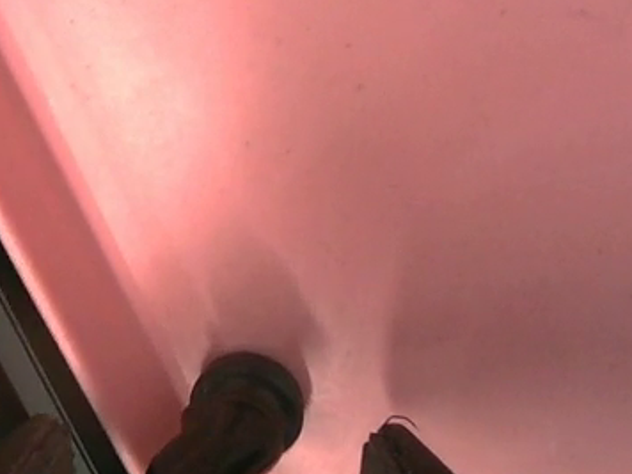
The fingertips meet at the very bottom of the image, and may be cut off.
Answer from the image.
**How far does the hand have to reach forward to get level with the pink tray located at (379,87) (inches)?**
0.7 inches

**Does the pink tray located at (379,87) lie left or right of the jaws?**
Right

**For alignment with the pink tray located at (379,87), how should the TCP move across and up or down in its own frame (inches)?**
Right by 0.8 inches and up by 1.9 inches

